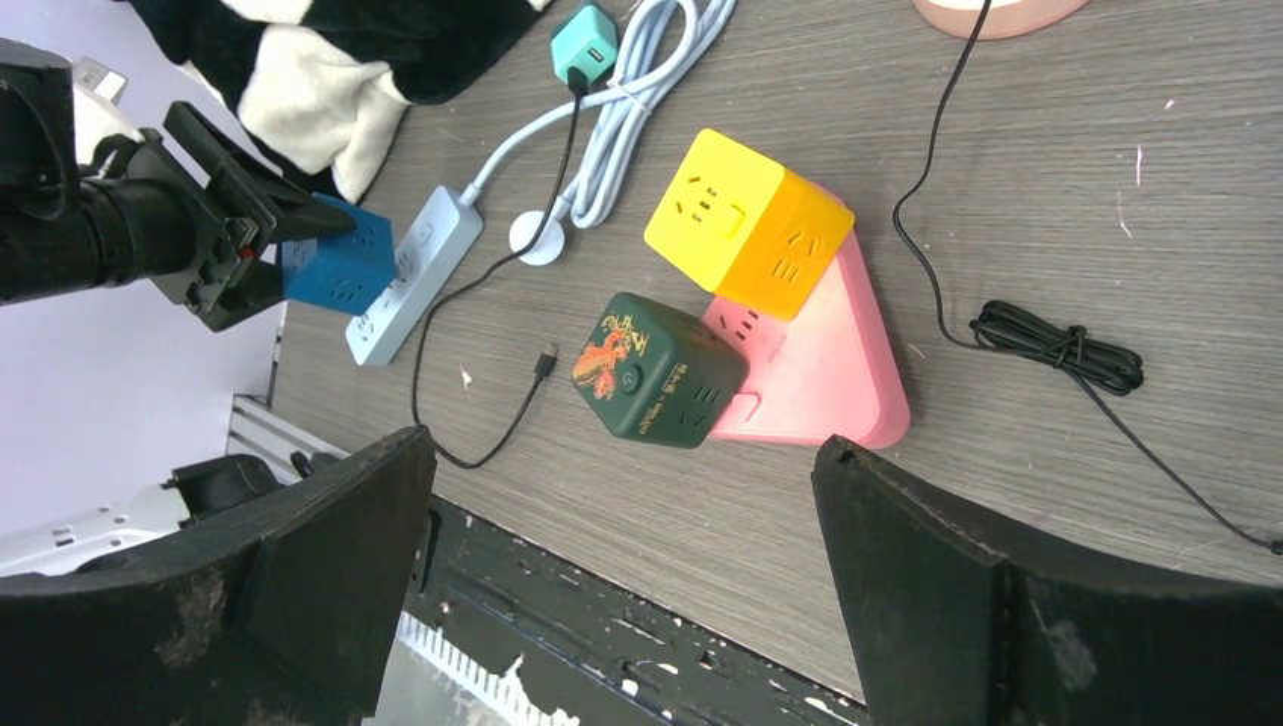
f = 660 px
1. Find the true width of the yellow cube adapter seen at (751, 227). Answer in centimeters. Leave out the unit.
8.0
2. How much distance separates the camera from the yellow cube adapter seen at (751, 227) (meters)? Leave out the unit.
0.266
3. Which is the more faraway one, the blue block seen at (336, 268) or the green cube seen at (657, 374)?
blue block
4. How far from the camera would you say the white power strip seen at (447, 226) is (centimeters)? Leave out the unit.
49.9
